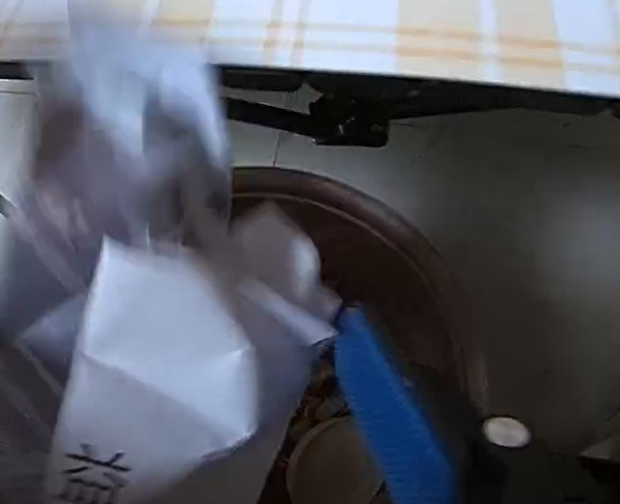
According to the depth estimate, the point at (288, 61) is 16.1 cm from the camera.
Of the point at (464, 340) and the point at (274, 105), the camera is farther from the point at (274, 105).
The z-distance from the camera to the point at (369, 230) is 31.4 cm.
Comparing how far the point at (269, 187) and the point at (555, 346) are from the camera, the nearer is the point at (269, 187).
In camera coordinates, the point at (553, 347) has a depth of 60.3 cm.
